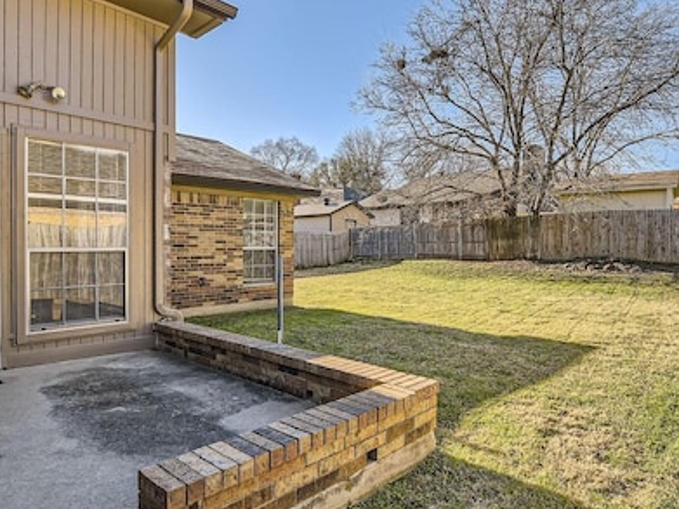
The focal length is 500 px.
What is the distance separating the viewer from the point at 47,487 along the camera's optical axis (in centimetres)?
263

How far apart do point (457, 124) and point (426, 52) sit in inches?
96.1

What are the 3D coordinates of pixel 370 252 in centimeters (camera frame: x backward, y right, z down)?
(-2071, 135, -11)

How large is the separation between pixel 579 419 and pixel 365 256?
676 inches

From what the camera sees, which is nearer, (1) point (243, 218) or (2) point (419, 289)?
(1) point (243, 218)

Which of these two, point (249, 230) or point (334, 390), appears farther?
point (249, 230)

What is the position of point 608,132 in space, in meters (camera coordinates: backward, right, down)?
(-14.14, 7.97, -3.60)

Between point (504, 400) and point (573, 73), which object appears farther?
point (573, 73)

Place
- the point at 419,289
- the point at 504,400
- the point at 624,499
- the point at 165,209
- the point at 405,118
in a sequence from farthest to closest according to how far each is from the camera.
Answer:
the point at 405,118 → the point at 419,289 → the point at 165,209 → the point at 504,400 → the point at 624,499

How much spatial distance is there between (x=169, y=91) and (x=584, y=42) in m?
12.4

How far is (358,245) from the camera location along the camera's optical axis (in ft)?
69.5

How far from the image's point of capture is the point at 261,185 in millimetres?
8663

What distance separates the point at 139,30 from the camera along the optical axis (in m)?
5.62

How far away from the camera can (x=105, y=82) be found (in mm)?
5335

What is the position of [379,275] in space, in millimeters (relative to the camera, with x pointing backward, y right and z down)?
(-15833, 1308, 635)

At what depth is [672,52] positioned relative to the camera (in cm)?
1304

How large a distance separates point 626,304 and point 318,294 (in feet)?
21.6

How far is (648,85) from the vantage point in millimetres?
13313

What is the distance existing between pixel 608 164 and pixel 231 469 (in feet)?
50.2

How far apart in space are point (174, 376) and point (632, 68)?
1449cm

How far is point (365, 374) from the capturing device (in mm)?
3396

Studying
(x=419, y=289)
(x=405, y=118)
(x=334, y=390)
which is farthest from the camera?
(x=405, y=118)

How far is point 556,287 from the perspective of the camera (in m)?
11.7
